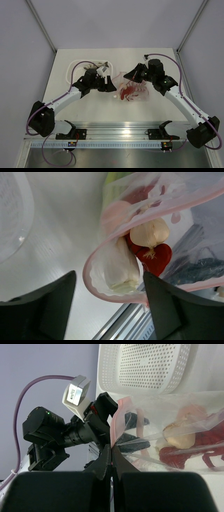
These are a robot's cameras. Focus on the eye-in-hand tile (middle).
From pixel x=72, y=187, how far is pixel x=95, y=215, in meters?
0.07m

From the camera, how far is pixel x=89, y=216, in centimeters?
29cm

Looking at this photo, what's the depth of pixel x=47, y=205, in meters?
0.24m

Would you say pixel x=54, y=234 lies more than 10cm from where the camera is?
yes

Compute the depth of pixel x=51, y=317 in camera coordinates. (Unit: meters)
0.09m

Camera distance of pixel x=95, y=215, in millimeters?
297mm

